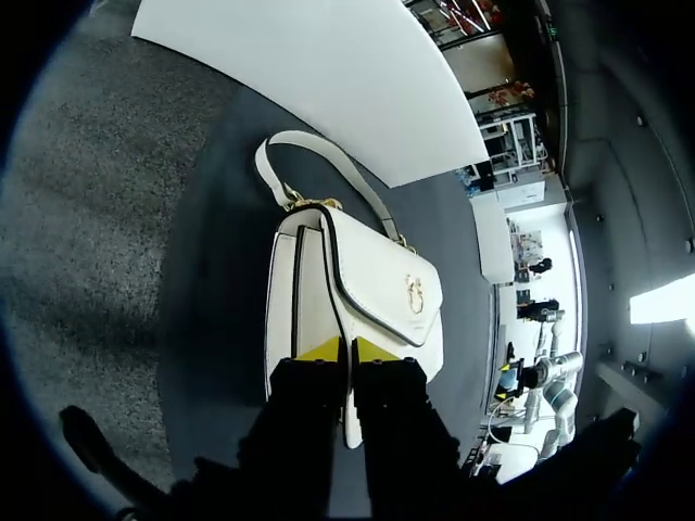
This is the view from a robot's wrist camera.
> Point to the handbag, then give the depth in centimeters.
(374, 288), 12.9 cm
